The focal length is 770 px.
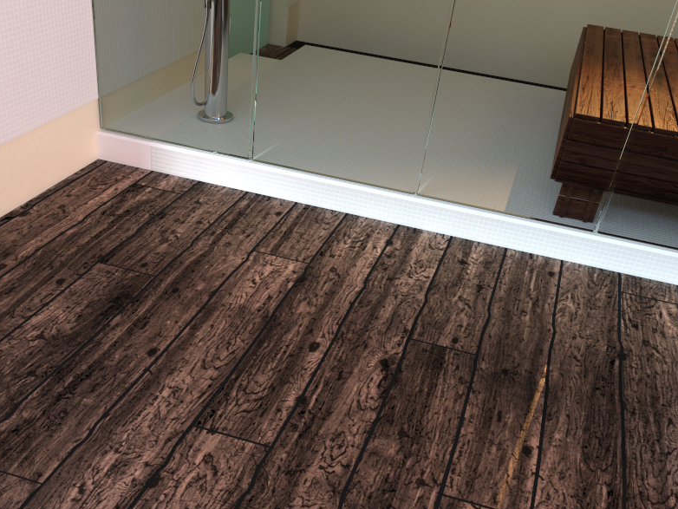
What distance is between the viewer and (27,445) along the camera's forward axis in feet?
6.00

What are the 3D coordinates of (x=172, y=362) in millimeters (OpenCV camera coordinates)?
(-461, 301, 2139)

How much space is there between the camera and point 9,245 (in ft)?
8.50

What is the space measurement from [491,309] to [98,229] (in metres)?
1.40

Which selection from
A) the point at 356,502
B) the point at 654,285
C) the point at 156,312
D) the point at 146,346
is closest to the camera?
the point at 356,502

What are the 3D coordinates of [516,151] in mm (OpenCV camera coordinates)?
(635, -369, 2743)

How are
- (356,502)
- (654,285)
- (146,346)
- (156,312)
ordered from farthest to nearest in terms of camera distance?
(654,285) > (156,312) > (146,346) > (356,502)

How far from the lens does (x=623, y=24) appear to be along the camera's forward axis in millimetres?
2433

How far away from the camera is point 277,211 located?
9.87ft

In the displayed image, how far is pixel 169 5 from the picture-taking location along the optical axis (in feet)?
9.39

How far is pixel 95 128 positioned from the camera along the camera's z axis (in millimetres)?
3199

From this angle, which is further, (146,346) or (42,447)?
(146,346)

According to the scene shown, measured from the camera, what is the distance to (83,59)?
2.99m

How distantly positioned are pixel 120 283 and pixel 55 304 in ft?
0.70

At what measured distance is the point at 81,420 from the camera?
6.29ft

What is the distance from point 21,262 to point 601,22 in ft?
6.63

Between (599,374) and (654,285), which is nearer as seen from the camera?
(599,374)

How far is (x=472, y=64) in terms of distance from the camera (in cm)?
264

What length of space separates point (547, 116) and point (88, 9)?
5.76 ft

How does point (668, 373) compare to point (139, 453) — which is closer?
point (139, 453)

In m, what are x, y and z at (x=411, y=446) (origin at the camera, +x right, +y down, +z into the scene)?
(0.18, 0.49, 1.95)

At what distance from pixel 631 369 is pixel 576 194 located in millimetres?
718

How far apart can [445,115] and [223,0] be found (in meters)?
0.90
